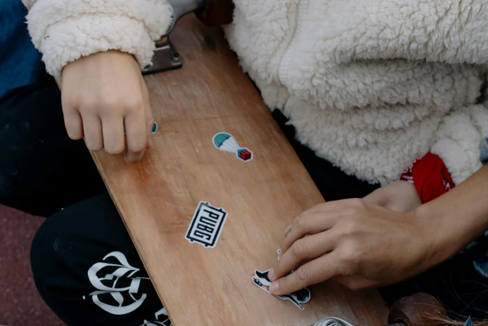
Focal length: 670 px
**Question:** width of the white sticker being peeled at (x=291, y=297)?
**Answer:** Roughly 3.1 cm.

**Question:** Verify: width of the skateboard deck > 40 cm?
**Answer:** No.

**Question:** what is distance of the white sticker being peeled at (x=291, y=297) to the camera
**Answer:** Roughly 71.5 cm.

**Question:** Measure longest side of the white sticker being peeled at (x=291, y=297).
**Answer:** Roughly 6.4 cm.

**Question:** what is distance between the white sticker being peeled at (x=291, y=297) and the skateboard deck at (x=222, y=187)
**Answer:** Roughly 14.9 cm.

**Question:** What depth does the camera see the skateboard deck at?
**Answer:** Roughly 77.4 cm.

